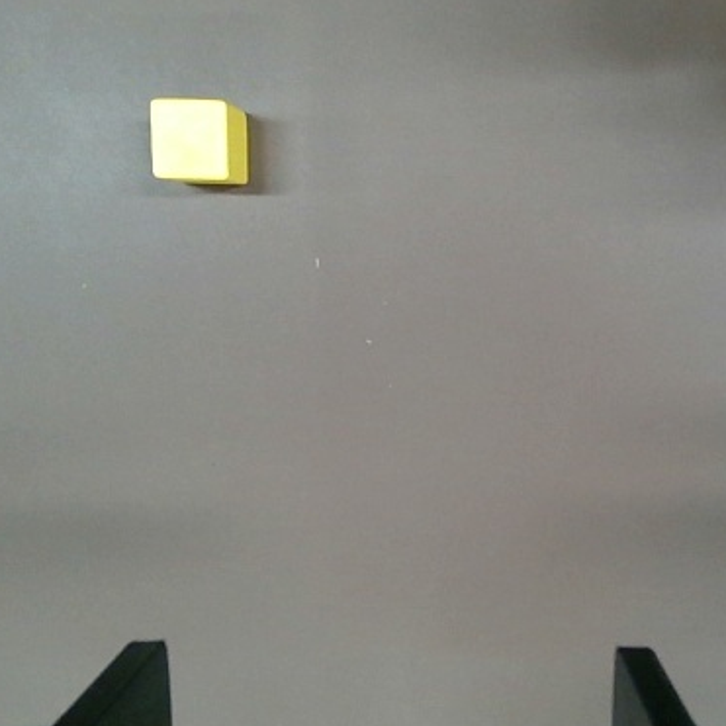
**Looking at the yellow block, how wide is it? Give it in centimetres.**
6.4cm

**What's the camera's distance to the yellow block? Give it in centimetres.**
48.5cm

